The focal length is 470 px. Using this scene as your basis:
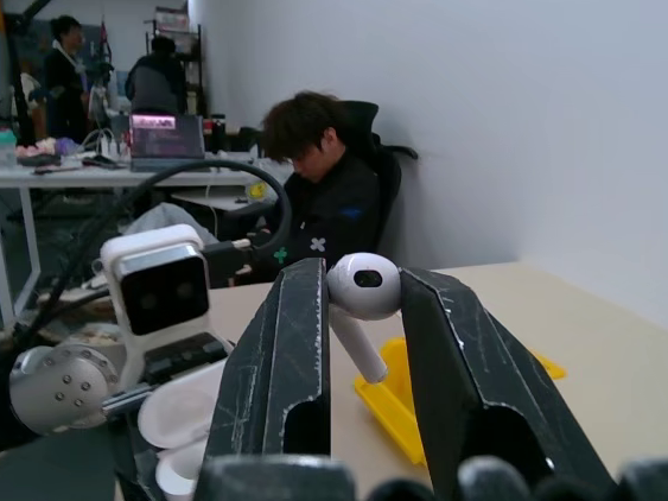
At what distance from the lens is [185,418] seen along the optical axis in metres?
0.183

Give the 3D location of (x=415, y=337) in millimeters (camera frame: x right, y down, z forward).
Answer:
(15, 16, 88)

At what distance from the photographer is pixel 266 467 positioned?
0.147ft

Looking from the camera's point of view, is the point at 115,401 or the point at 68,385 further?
the point at 68,385

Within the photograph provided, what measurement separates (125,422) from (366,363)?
120 mm

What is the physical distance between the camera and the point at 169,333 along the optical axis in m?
0.229

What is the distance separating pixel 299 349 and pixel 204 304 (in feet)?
0.587

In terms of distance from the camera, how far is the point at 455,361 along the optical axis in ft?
0.215

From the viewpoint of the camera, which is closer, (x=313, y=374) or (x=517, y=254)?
(x=313, y=374)

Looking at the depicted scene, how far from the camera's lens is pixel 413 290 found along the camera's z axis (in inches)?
3.54

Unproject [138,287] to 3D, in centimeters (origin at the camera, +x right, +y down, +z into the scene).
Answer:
(-8.8, 1.7, 21.0)

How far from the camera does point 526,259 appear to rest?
97.6 cm

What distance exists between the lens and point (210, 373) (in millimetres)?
202

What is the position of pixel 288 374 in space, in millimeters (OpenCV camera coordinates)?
(-6, 16, 62)

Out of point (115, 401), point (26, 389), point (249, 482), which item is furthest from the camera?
point (26, 389)

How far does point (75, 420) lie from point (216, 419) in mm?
289

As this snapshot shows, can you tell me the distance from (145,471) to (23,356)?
0.179 meters

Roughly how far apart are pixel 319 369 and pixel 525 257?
1.001 metres

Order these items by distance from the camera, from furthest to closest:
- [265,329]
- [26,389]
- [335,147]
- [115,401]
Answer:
[335,147] > [26,389] > [115,401] > [265,329]

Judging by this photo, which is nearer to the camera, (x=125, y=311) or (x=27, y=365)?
(x=125, y=311)

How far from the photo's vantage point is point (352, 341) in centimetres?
12.1

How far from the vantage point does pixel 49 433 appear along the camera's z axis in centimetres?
29.6
